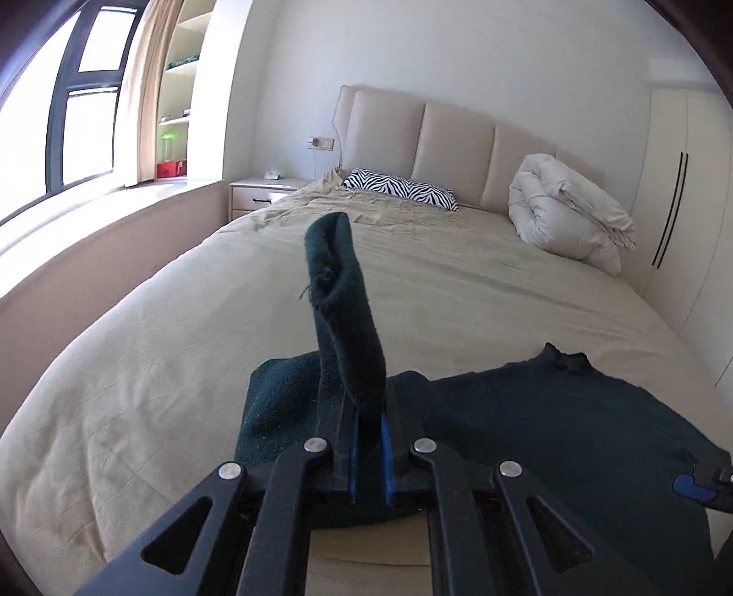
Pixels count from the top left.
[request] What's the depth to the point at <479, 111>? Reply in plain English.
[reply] The distance between the lens and the point at <479, 111> is 50.4 inches.
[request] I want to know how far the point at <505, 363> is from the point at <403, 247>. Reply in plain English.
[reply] The point at <403, 247> lies at a distance from the point at <505, 363> of about 15.7 inches.
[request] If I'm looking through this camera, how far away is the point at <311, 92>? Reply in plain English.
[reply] The estimated depth of the point at <311, 92> from the camera is 53.4 inches.
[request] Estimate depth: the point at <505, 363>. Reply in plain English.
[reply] The range from the camera to the point at <505, 363> is 13.4 inches.
